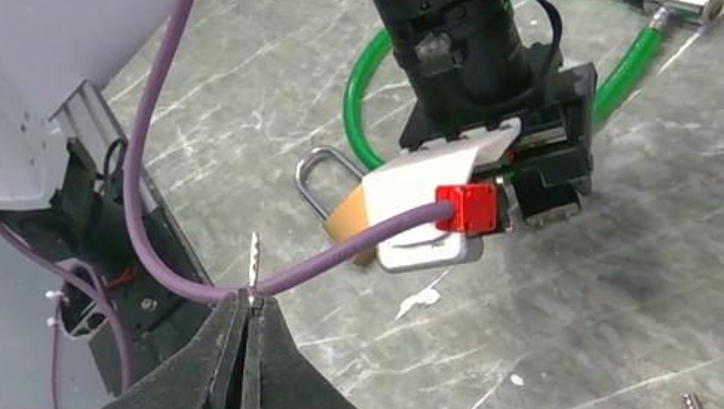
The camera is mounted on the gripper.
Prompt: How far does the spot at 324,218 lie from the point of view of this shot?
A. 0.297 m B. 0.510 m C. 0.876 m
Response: B

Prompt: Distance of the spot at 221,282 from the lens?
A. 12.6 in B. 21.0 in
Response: B

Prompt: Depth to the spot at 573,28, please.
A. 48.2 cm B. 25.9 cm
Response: A

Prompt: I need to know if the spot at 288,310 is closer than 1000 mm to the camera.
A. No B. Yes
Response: B

